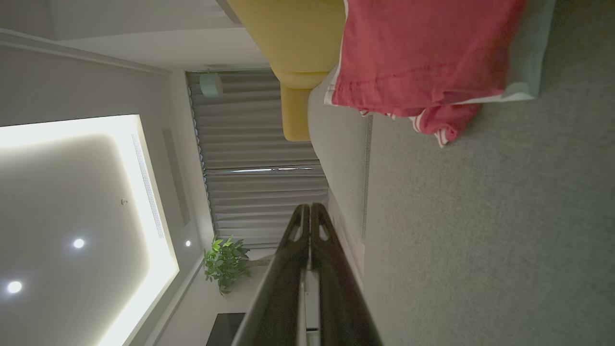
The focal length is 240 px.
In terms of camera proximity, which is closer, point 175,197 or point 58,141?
point 58,141

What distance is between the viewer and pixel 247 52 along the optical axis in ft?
7.494

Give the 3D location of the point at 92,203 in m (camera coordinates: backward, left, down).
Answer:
(-2.261, 2.121, 0.106)

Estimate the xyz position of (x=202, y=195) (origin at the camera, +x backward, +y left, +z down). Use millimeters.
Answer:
(-3870, 1735, 52)

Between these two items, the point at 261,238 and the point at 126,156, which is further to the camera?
the point at 261,238

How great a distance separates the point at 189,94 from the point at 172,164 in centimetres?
103.0

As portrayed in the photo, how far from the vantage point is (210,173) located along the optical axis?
149.56 inches

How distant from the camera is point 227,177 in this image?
382.4 cm

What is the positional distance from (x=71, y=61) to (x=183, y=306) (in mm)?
2966

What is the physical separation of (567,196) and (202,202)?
13.895 feet

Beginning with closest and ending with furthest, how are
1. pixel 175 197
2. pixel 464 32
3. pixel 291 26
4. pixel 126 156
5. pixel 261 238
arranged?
1. pixel 464 32
2. pixel 291 26
3. pixel 126 156
4. pixel 175 197
5. pixel 261 238

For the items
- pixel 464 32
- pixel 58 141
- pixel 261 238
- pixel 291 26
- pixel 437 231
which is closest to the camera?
pixel 464 32

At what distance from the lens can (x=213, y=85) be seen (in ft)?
9.402

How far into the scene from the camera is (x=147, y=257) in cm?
304.1

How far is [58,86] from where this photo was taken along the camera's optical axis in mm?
1764

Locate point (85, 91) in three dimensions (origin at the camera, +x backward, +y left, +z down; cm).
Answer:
(-201.3, 197.5, -89.7)

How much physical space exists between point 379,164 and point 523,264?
0.224 m

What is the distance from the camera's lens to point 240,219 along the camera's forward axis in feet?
13.420

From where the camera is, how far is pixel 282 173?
3.828 metres

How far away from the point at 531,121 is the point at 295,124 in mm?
2757

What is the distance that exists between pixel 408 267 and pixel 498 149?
152mm

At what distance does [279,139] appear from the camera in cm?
363.2
